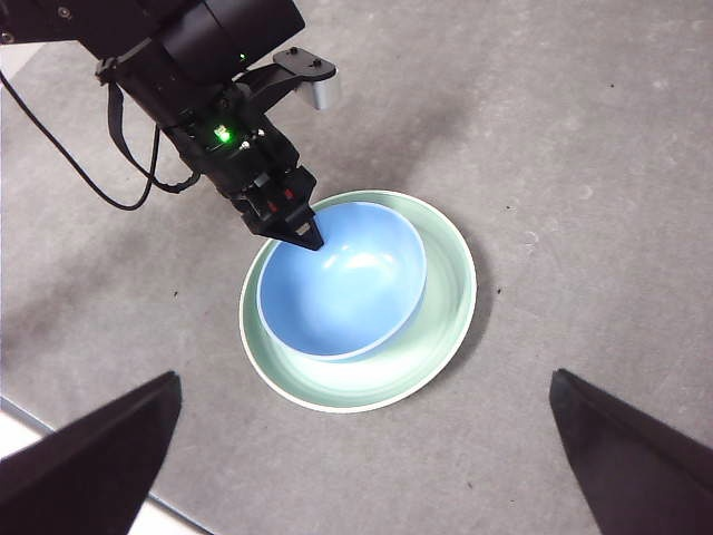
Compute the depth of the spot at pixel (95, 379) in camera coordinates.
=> approx. 45.9 centimetres
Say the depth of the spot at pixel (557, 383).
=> approx. 12.0 centimetres
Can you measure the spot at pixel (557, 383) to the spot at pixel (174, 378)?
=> approx. 9.1 centimetres
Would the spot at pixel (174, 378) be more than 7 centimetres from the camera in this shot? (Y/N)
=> Y
